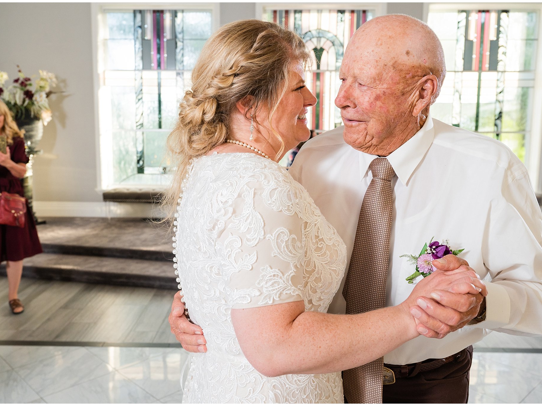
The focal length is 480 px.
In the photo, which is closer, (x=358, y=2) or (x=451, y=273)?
(x=451, y=273)

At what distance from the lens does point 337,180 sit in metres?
1.64

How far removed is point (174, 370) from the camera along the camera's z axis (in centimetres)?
334

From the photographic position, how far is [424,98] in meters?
1.47

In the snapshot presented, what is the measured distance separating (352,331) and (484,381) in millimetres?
2726

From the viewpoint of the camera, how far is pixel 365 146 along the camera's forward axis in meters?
1.53

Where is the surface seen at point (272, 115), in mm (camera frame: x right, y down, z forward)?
(5, -245, 1357)

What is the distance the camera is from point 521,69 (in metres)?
6.84

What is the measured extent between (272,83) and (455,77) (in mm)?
6313

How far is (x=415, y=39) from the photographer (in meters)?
1.40

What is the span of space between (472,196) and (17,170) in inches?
158

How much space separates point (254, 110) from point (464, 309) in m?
0.74

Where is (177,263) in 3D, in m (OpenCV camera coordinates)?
(-0.26, 0.17, 1.36)

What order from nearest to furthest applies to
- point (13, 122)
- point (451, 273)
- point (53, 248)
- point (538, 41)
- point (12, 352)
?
point (451, 273), point (12, 352), point (13, 122), point (53, 248), point (538, 41)

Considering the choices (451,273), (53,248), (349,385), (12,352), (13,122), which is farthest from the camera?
(53,248)

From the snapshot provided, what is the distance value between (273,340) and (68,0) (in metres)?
6.90

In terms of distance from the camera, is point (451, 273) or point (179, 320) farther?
point (179, 320)

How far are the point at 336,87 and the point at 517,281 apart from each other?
591 centimetres

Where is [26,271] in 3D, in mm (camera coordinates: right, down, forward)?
(-2641, 738, 5230)

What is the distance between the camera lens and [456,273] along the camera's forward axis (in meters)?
1.17

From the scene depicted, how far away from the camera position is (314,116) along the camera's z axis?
6.96m

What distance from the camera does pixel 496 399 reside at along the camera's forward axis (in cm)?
304

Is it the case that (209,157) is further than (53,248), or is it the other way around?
(53,248)
